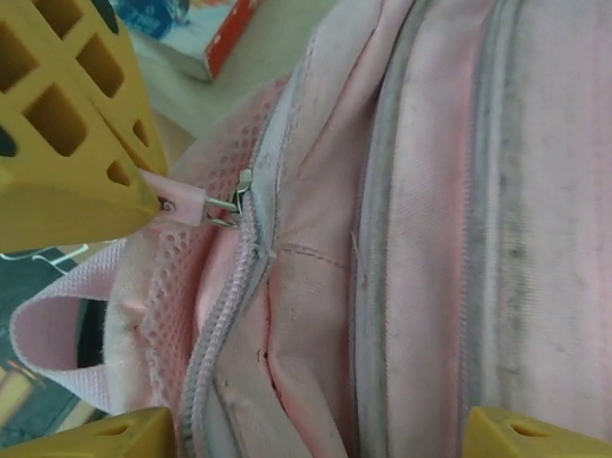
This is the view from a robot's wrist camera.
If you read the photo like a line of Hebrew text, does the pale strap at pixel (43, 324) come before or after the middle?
after
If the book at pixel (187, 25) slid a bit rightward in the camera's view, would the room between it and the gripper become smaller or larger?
smaller
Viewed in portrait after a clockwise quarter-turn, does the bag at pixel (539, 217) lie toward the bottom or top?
bottom
